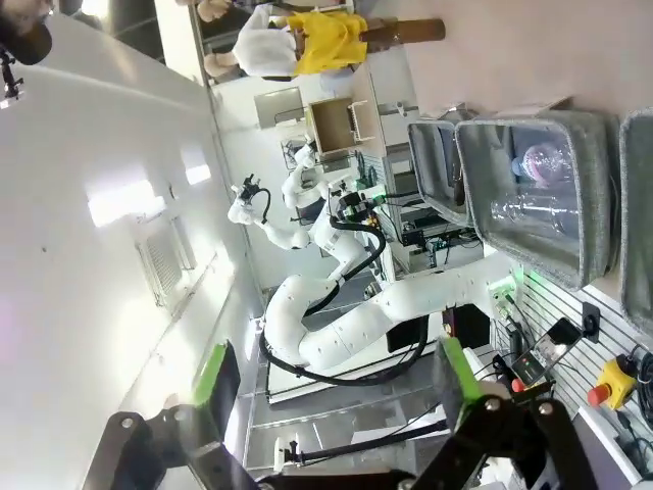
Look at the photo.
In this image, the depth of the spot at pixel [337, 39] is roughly 227.1 centimeters.
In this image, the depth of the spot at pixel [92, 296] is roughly 189.2 centimeters.
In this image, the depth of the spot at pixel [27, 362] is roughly 123.6 centimeters.
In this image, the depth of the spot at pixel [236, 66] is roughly 253.3 centimeters.
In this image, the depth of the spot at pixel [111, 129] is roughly 251.9 centimeters.
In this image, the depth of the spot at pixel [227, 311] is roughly 405.0 centimeters.
